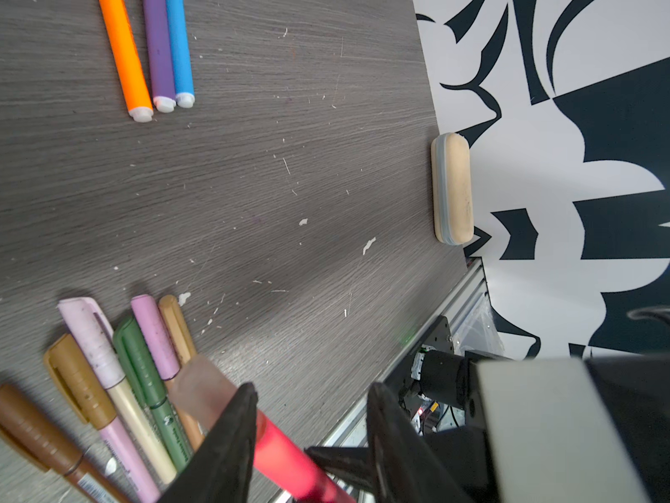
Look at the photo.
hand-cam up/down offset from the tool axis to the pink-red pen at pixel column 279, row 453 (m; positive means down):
+0.029
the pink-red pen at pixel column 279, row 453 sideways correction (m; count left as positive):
+0.011
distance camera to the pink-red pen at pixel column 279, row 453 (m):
0.108
